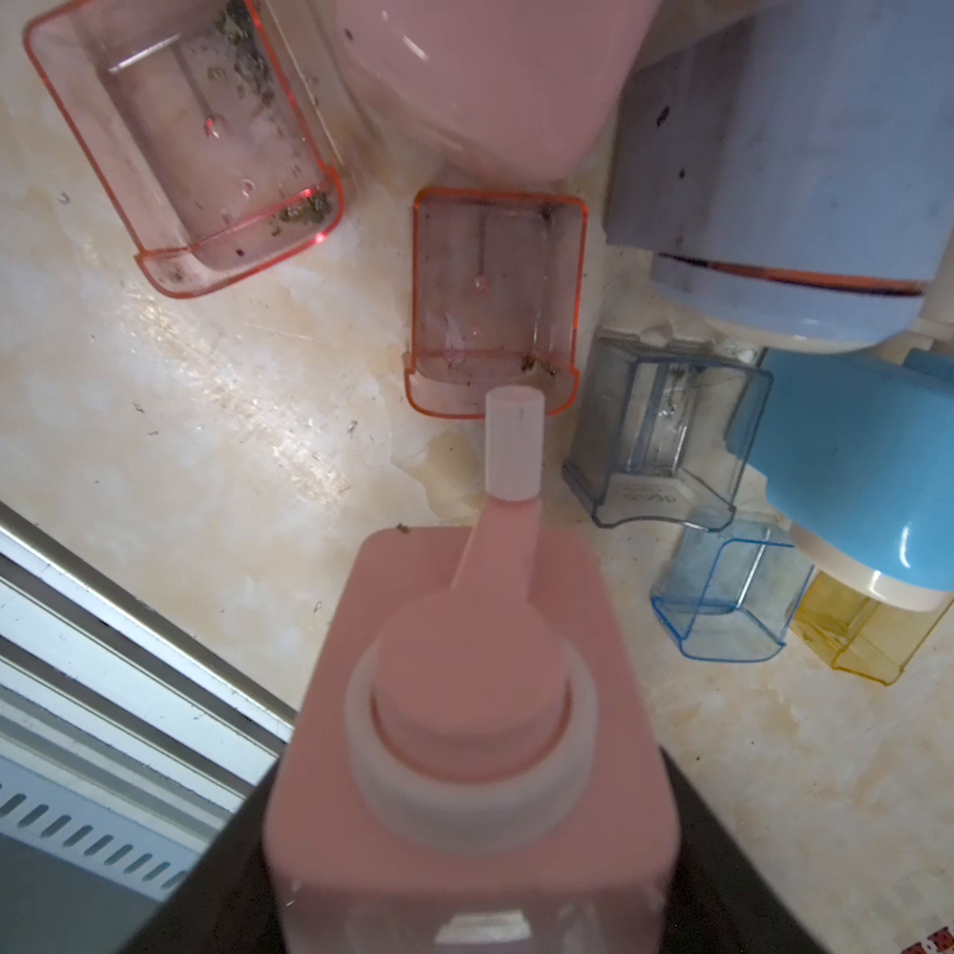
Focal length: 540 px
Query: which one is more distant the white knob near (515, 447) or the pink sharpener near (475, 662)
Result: The white knob is further away.
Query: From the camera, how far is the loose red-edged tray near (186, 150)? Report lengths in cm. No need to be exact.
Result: Around 16 cm.
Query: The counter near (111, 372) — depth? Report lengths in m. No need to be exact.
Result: Maybe 0.18 m.
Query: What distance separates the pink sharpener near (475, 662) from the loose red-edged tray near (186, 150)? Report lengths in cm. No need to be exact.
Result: Roughly 16 cm in a straight line.
